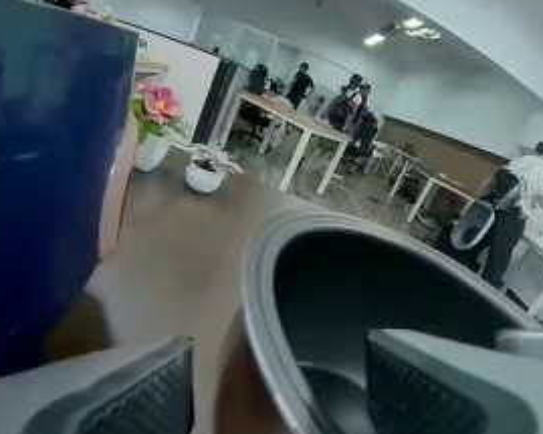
Operator: What is the distance between the camera and the spot at (59,87) in feet? Digits only.
Robot: 0.3
Operator: I want to know how far the spot at (374,164) is from the camera. Give it in feet. Digits only.
Robot: 17.9
Operator: Check whether the spot at (309,406) lies at a greater depth than the spot at (467,29). Reply YES or NO.
Robot: NO
Operator: How far away from the viewer does the spot at (529,114) sit in feet? Digits only.
Robot: 9.6
Operator: How far from the camera would you say the spot at (531,17) is in feet? Digits only.
Robot: 7.0
Operator: The spot at (144,45) is how far from the camera in feet? Digits only.
Robot: 7.5
